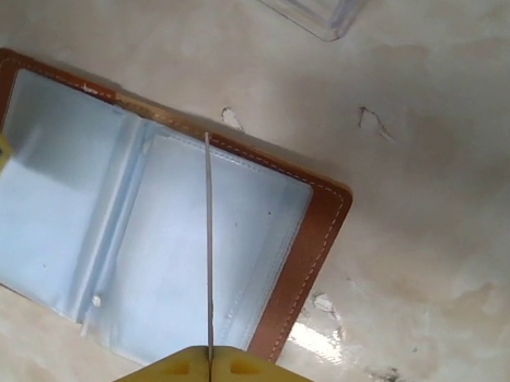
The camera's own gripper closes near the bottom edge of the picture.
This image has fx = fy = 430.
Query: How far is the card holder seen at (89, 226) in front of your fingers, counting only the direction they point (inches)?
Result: About 3.5 inches
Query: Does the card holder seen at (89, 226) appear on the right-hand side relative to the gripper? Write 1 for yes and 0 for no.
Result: 0
